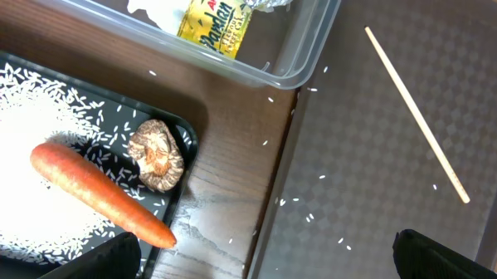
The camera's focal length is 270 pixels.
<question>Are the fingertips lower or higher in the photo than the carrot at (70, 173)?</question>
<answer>Lower.</answer>
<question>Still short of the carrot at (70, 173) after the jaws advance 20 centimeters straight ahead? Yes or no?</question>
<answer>No.</answer>
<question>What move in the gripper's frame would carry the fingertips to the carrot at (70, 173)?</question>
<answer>Left: 15.2 centimeters / down: 3.5 centimeters / forward: 10.7 centimeters.</answer>
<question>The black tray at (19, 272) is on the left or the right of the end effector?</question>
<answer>Left.</answer>
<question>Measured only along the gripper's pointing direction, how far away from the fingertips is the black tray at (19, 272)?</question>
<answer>Approx. 9.4 centimeters.</answer>
